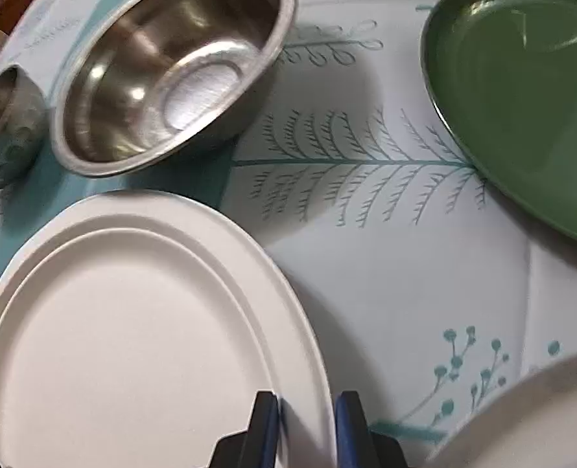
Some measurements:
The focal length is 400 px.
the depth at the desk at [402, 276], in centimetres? 15.8 cm
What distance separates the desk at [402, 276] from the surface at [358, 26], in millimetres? 150 mm
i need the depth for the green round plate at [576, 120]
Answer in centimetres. 14.8 cm
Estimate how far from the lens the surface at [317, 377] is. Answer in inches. 4.7 in
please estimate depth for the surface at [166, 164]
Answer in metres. 0.222 m
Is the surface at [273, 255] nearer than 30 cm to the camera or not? Yes
